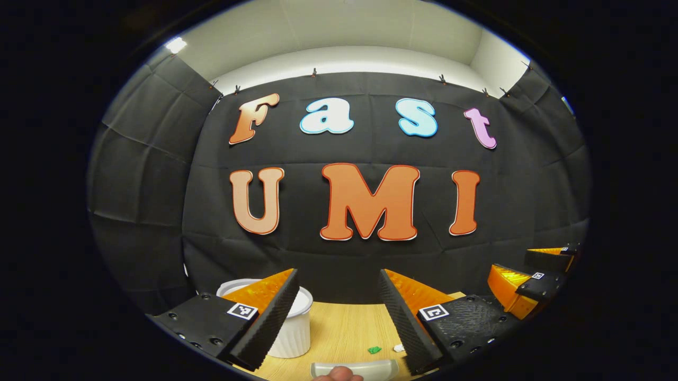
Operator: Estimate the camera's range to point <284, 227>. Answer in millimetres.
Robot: 494 millimetres.
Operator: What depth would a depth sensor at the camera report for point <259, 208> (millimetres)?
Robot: 518 millimetres.
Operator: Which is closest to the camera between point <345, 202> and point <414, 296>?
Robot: Point <414, 296>.
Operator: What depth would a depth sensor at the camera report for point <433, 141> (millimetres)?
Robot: 462 millimetres.
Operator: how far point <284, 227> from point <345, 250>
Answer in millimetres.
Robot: 201 millimetres.
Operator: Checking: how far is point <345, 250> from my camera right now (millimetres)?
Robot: 480 millimetres.
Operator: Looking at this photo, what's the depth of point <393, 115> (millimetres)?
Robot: 490 millimetres.
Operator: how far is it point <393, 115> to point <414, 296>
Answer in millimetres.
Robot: 567 millimetres.
